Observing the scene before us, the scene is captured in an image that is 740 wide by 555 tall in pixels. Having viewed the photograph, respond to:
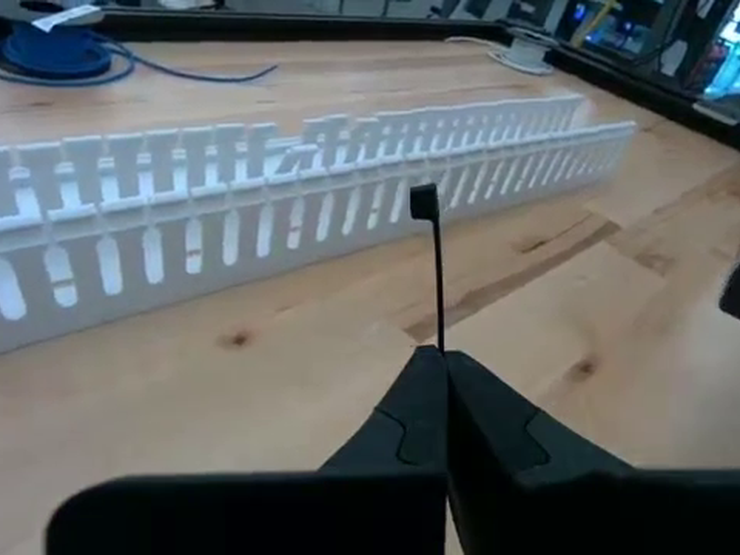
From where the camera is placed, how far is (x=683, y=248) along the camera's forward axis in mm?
320

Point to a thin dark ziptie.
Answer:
(440, 285)

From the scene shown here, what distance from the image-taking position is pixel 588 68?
2.026ft

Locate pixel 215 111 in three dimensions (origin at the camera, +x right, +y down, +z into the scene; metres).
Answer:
(-0.104, -0.111, 0.344)

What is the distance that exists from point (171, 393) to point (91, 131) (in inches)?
7.68

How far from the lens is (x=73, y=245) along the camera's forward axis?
0.16 metres

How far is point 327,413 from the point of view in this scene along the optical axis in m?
0.17

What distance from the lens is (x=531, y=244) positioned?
0.29 m

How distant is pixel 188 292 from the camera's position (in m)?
0.20

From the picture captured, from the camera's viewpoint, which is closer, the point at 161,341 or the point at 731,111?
the point at 161,341

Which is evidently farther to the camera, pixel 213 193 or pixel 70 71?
pixel 70 71

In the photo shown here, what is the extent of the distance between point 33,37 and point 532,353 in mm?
369

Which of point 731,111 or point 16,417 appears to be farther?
point 731,111

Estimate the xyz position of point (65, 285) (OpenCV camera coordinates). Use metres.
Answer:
(-0.100, 0.003, 0.169)

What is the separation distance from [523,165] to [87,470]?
25.7cm

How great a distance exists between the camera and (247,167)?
23.9 cm

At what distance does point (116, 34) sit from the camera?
1.347ft

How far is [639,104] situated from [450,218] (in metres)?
0.45
